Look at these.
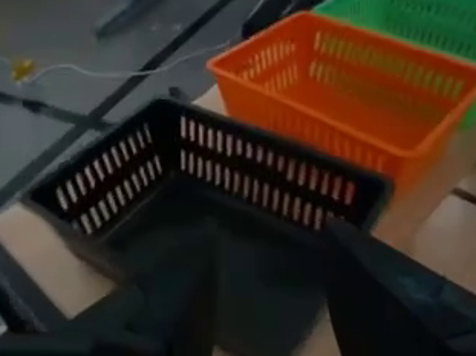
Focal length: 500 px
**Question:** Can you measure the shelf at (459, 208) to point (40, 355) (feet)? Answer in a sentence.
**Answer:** The actual distance between the shelf at (459, 208) and point (40, 355) is close to 1.7 ft.

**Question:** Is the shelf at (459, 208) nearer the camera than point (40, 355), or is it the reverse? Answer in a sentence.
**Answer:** Between point (40, 355) and the shelf at (459, 208), the nearer to the camera turns out to be point (40, 355).

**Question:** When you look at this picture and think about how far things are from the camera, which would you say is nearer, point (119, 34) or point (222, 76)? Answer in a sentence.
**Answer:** Of point (119, 34) and point (222, 76), the lower depth value goes to point (222, 76).

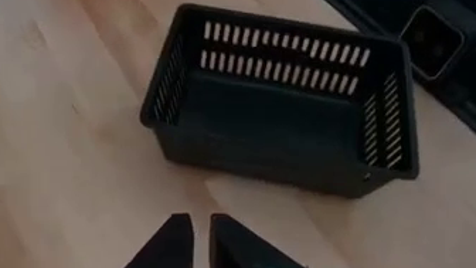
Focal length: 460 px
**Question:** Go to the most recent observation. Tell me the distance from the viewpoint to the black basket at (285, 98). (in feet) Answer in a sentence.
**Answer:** The depth at the black basket at (285, 98) is 1.2 ft.

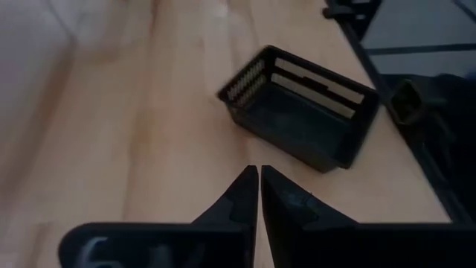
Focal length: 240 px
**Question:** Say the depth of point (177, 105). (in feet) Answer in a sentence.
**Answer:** From the viewpoint of this photo, point (177, 105) is 1.1 ft away.

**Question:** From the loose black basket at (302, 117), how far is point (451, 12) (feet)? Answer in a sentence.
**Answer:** The distance of the loose black basket at (302, 117) from point (451, 12) is about 8.3 ft.

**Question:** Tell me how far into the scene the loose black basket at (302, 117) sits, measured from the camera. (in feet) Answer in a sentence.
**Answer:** The depth at the loose black basket at (302, 117) is 1.0 ft.

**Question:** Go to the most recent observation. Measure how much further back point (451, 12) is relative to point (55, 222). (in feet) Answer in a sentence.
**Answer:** Behind point (55, 222), at a greater camera distance, sits point (451, 12), by 5.6 ft.

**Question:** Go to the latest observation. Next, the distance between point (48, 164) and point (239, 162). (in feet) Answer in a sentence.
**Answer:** The real-world distance between point (48, 164) and point (239, 162) is approximately 0.7 ft.

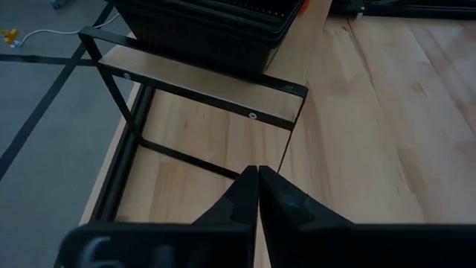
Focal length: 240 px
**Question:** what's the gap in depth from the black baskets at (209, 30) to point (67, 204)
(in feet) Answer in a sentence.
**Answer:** From the camera, point (67, 204) is more distant than the black baskets at (209, 30) by 3.1 ft.

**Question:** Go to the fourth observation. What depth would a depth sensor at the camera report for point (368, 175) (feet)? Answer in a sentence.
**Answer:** The camera sees point (368, 175) at a depth of 1.1 ft.

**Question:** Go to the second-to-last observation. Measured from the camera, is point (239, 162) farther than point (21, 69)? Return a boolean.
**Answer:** false

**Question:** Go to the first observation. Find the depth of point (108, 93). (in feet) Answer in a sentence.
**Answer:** Along the camera's viewing axis, point (108, 93) is 7.2 ft out.

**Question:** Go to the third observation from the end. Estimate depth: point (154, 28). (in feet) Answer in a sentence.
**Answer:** Measured from the camera, point (154, 28) is 1.3 ft away.

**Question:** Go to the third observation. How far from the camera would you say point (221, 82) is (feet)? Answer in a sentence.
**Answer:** From where the picture was taken, point (221, 82) is about 1.2 ft away.

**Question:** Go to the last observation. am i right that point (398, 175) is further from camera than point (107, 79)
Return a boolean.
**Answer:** true

